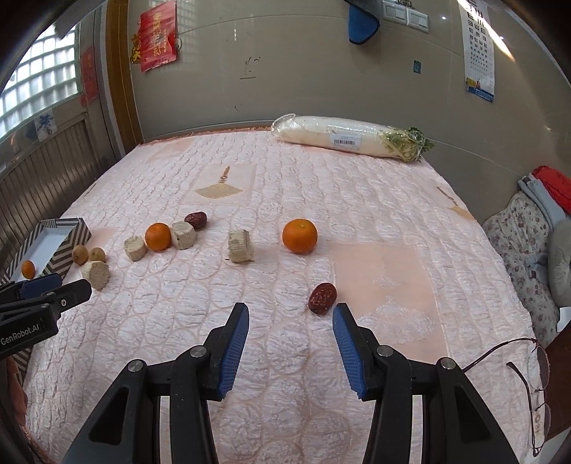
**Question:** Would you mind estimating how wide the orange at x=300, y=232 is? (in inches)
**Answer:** 1.4 inches

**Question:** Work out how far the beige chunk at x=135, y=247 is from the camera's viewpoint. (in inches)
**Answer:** 8.2 inches

